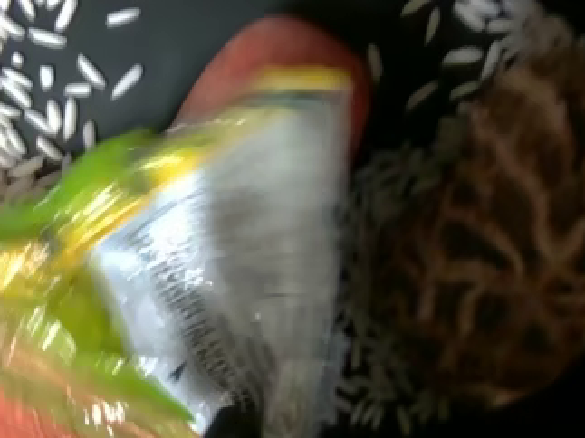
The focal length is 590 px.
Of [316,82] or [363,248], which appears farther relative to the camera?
[363,248]

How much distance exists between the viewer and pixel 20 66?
0.367 feet

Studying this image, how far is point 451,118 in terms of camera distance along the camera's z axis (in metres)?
0.110

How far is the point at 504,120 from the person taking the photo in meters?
0.092

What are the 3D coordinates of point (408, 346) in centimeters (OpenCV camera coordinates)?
(2.0, 2.2, 10.2)

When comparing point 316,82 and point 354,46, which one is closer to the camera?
point 316,82

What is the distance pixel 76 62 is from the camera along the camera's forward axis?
0.111 meters

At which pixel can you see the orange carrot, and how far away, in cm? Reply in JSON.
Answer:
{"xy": [274, 58], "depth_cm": 8.8}

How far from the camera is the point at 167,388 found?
0.095 metres

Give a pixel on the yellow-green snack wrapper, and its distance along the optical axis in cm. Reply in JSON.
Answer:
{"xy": [138, 265], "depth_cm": 9.4}

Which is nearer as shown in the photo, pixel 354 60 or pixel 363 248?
pixel 354 60

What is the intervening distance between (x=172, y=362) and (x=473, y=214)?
5.3 centimetres

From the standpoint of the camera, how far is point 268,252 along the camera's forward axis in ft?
0.287

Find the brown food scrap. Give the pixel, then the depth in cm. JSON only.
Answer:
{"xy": [555, 247], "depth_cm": 9.1}

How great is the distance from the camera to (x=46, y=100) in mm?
113

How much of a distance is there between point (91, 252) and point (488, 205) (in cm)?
6.4

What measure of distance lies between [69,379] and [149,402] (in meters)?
0.015

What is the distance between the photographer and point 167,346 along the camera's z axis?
9.3 centimetres

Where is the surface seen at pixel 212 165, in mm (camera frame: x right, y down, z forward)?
(-12, -8, 88)

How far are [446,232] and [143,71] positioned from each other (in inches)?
2.47
